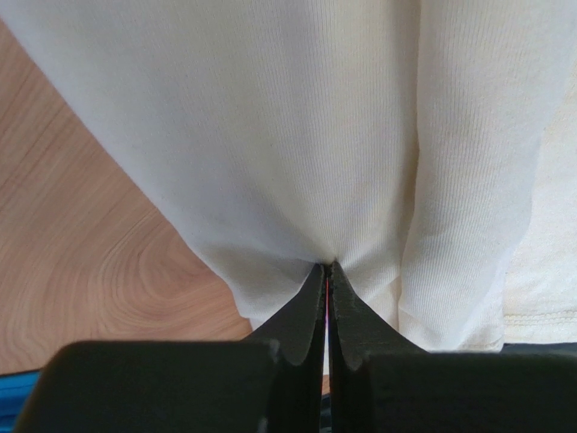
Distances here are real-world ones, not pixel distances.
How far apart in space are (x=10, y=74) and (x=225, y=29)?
0.05 metres

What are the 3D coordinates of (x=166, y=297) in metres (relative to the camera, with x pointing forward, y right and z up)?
(0.165, -0.049, -0.033)

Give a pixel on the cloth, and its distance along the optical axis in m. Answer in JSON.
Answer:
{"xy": [300, 163], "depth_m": 0.106}

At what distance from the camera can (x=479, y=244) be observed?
12.1cm

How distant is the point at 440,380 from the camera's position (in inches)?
1.19

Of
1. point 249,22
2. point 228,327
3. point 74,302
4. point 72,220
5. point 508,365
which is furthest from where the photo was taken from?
point 228,327

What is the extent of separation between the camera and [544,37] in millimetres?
80

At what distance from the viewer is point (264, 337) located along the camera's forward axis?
82mm

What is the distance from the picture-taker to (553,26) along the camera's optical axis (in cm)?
7.9

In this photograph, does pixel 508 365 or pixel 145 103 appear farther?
pixel 145 103

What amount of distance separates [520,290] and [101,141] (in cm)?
17.8

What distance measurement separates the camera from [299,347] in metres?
0.07

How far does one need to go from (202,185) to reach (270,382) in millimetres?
87

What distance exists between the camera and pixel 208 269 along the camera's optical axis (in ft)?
0.49

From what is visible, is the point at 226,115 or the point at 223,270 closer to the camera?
the point at 226,115

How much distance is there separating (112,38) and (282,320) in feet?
0.23

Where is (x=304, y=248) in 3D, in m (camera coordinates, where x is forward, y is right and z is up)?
(0.130, 0.006, -0.011)

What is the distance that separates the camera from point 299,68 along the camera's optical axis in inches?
3.43
